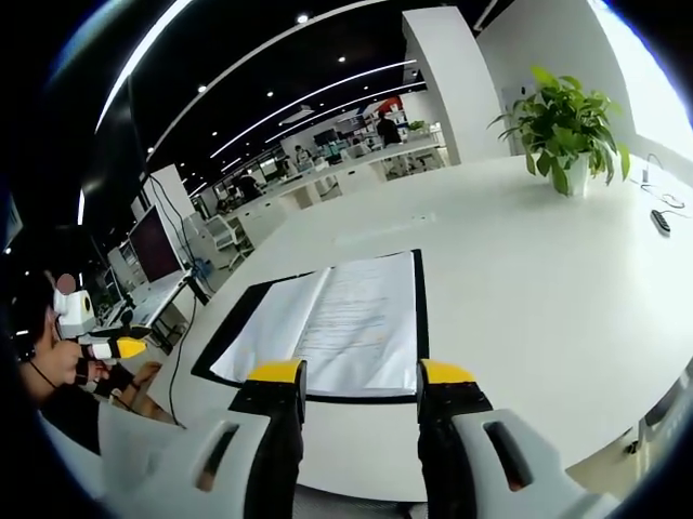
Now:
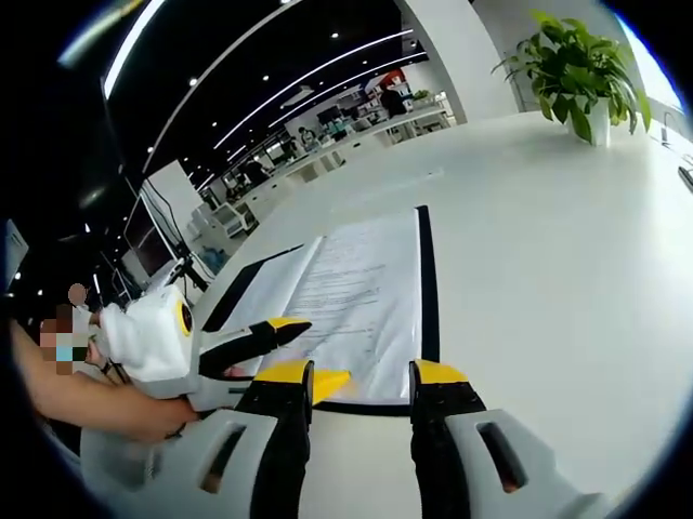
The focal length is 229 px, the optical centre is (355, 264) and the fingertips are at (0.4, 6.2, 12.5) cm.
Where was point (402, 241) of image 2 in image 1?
[401, 279]
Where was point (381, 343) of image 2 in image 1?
[387, 352]
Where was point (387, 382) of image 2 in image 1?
[393, 377]
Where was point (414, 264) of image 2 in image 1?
[411, 297]
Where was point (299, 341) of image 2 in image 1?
[319, 351]
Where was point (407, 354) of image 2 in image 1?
[406, 359]
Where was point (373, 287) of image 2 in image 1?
[379, 314]
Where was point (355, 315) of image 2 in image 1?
[366, 334]
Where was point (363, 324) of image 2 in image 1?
[372, 340]
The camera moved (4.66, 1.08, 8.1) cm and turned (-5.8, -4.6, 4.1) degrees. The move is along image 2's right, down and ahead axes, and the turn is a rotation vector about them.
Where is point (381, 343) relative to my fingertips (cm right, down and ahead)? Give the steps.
In image 1: (387, 352)
Lens distortion: too large to triangulate
Depth ≈ 19.0 cm
Right of the camera ≈ 2.3 cm
Down from the camera ≈ 6.9 cm
Offset = (right, down, depth) - fingertips = (2.3, 6.9, 19.0) - (0.4, 6.2, 12.5) = (1.9, 0.7, 6.5) cm
Would closing now pinch that exact spot? no
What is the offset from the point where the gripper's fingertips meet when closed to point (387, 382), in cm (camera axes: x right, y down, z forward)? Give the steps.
In image 1: (393, 377)
Lens distortion: too large to triangulate
Depth ≈ 15.9 cm
Right of the camera ≈ 2.5 cm
Down from the camera ≈ 9.1 cm
Offset = (right, down, depth) - fingertips = (2.5, 9.1, 15.9) - (0.4, 6.2, 12.5) = (2.1, 2.9, 3.4) cm
Would closing now pinch that exact spot? no
